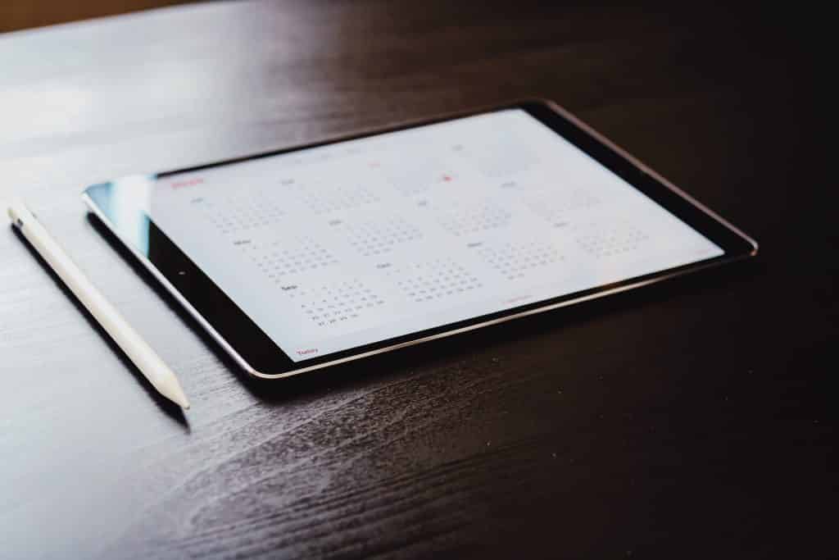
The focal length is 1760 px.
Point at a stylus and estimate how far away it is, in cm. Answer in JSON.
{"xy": [99, 306], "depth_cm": 75.5}
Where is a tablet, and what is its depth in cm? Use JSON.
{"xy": [410, 233], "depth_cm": 82.9}
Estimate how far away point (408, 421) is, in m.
0.717
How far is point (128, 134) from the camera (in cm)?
91.9
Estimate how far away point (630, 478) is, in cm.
69.6
